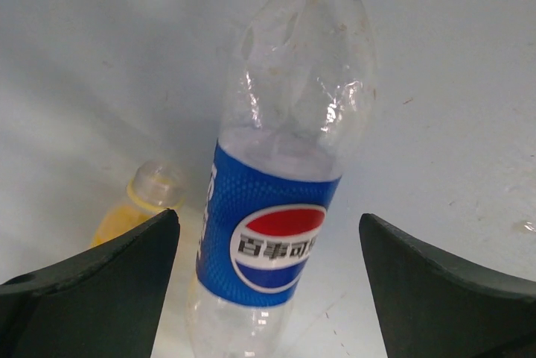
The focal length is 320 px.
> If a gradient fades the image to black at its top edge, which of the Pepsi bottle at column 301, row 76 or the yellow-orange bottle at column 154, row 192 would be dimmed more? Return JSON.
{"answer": "the Pepsi bottle"}
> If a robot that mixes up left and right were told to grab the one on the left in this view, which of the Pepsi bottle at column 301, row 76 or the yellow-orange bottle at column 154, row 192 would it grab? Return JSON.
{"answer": "the Pepsi bottle"}
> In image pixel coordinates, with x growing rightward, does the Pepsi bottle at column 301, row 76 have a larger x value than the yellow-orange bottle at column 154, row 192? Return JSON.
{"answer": "yes"}
